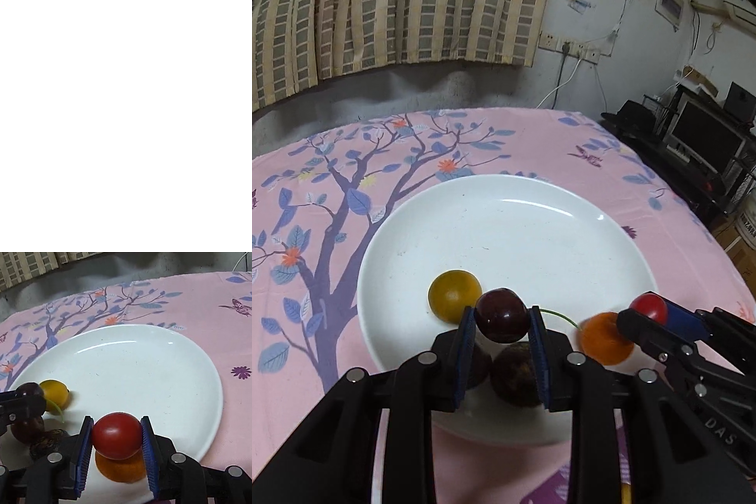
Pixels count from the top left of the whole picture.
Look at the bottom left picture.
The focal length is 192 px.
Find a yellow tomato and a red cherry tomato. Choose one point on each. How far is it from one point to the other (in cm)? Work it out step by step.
Yellow tomato: pixel (56, 394), depth ≈ 21.0 cm
Red cherry tomato: pixel (117, 435), depth ≈ 10.0 cm
Difference across the image ≈ 7.1 cm
Depth difference = 21.0 − 10.0 = 11.0 cm
Total distance = √(difference across the image² + depth difference²) = √(7.1² + 11.0²) = 13.1 cm
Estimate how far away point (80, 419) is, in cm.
20.7
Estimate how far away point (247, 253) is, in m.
0.67
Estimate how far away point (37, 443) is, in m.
0.16
